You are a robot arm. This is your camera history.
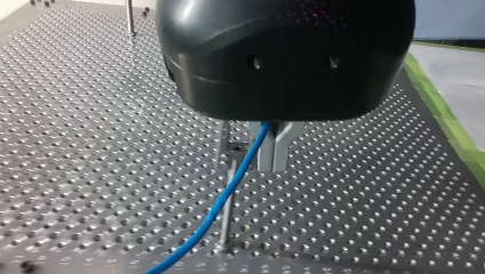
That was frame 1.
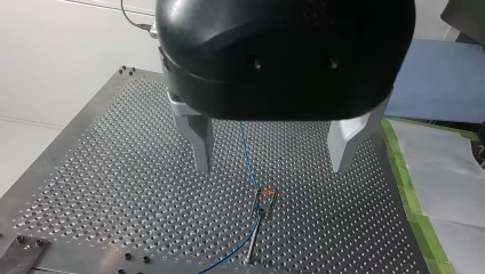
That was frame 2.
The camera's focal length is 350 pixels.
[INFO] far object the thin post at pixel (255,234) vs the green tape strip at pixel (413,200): green tape strip
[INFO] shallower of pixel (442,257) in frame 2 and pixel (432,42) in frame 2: pixel (442,257) in frame 2
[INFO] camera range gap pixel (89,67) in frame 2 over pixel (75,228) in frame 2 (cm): 101.7
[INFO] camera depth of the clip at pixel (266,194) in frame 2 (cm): 72.7
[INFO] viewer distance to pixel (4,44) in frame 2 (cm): 157.3
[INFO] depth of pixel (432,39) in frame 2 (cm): 139.4
